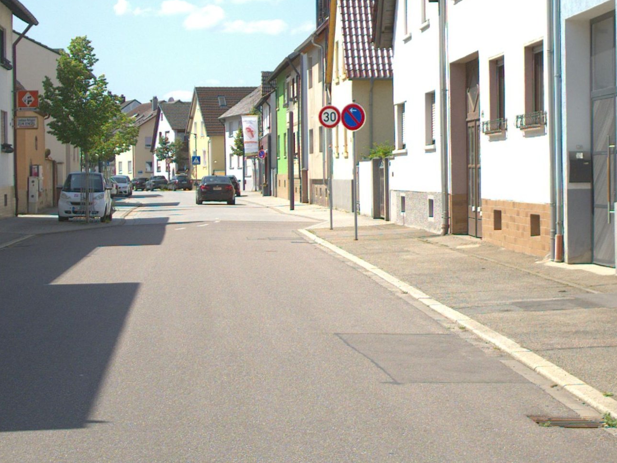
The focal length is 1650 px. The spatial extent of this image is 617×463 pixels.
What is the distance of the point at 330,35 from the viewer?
67.8m

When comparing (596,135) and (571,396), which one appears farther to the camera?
(596,135)

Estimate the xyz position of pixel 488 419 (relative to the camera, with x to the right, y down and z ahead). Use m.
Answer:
(1.14, 1.18, 10.43)

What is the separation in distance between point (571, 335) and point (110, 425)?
20.8ft

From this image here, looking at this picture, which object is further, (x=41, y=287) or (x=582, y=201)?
(x=582, y=201)

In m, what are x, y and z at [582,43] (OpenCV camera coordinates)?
(3.98, -2.72, 24.01)

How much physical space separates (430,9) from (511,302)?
22.1m

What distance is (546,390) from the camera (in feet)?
39.0

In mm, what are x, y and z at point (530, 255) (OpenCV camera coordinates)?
(3591, 382, 26739)

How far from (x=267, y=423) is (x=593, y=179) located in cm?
1473

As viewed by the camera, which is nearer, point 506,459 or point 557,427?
point 506,459

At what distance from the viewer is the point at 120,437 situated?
959cm

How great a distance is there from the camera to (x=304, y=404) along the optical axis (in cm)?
1098

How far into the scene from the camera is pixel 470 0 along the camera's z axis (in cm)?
3359

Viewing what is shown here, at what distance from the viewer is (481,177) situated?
115 feet

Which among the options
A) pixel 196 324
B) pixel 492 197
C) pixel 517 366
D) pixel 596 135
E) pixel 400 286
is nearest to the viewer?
pixel 517 366

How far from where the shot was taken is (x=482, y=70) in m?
34.8

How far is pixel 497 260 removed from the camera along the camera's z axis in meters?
26.2

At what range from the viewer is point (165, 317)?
56.0 feet

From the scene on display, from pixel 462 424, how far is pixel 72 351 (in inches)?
191

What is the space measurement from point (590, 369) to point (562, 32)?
12978 millimetres

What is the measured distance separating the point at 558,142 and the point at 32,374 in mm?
14638

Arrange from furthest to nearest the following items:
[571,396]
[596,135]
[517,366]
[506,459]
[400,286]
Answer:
1. [596,135]
2. [400,286]
3. [517,366]
4. [571,396]
5. [506,459]
